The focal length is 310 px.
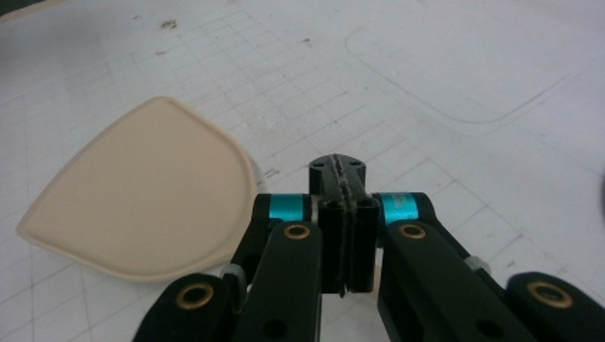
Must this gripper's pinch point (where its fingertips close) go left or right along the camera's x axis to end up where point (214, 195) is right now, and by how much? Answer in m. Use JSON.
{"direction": "left", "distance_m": 0.059}

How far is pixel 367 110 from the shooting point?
20.9 cm

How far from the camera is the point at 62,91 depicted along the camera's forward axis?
0.268 metres

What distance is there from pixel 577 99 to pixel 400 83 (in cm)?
10.8

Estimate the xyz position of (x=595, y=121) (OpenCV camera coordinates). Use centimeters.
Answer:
(17.3, -2.9, 18.1)

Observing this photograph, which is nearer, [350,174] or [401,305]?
[401,305]

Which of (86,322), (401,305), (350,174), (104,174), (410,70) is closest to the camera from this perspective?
(401,305)

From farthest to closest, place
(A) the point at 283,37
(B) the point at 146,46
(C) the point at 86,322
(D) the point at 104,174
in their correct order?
(B) the point at 146,46 > (A) the point at 283,37 > (D) the point at 104,174 > (C) the point at 86,322

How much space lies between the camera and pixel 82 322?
0.144 metres

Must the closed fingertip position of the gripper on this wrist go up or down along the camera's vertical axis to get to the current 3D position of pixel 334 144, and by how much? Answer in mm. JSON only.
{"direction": "up", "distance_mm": 23}

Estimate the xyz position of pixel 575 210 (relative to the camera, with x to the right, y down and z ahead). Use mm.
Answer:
(133, 19, 150)

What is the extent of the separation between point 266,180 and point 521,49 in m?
0.215

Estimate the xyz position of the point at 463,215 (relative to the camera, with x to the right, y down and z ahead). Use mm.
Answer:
(80, 23, 154)

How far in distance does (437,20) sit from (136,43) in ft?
0.938

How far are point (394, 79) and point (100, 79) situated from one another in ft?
0.824

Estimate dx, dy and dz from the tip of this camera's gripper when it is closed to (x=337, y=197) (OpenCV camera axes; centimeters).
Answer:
(0.0, 0.0, -3.3)

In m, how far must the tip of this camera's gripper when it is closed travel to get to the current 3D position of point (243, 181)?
0.080

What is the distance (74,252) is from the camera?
0.147 meters

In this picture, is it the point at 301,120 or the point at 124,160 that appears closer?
the point at 124,160

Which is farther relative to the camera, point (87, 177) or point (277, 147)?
point (277, 147)

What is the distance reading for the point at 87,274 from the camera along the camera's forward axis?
159 mm

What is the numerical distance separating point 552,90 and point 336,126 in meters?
0.144

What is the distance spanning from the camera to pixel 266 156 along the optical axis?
0.636 feet

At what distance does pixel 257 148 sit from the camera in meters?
0.198

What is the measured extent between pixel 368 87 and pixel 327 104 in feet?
0.111

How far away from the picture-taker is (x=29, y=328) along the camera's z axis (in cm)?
14.5

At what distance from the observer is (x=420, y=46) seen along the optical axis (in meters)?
0.248
